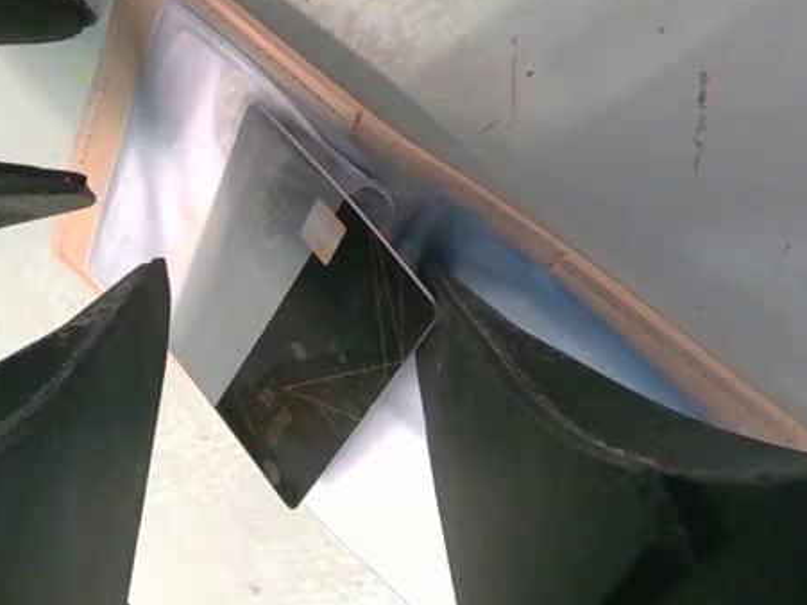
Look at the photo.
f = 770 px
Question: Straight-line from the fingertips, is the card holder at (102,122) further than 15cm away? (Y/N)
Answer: N

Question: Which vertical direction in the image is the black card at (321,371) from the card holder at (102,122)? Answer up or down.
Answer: down

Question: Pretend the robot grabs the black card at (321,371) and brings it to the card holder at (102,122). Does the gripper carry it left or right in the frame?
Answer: left

